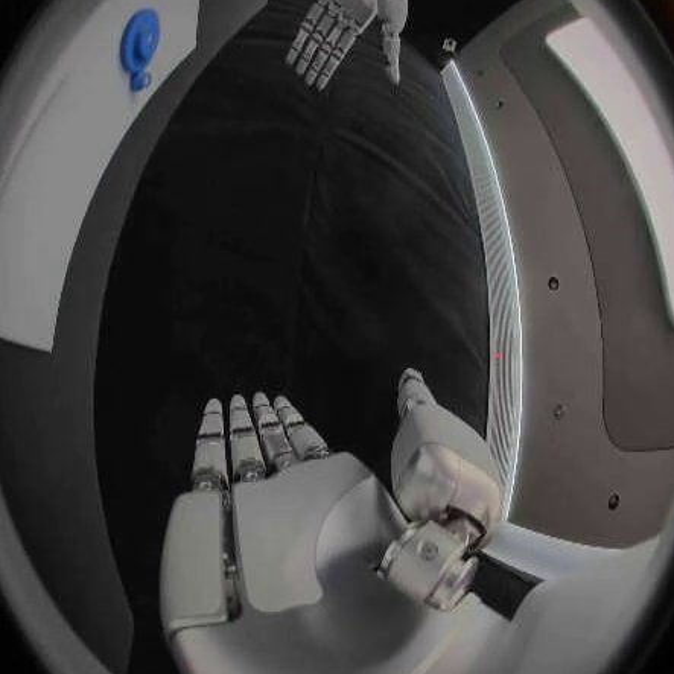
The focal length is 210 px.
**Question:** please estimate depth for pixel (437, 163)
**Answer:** It's roughly 119.8 centimeters from the lens.

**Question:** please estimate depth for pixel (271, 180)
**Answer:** It's roughly 64.3 centimeters from the lens.

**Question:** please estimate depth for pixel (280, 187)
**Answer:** It's roughly 66.6 centimeters from the lens.

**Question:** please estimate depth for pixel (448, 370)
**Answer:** It's roughly 98.6 centimeters from the lens.

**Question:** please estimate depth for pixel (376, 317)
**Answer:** It's roughly 81.3 centimeters from the lens.

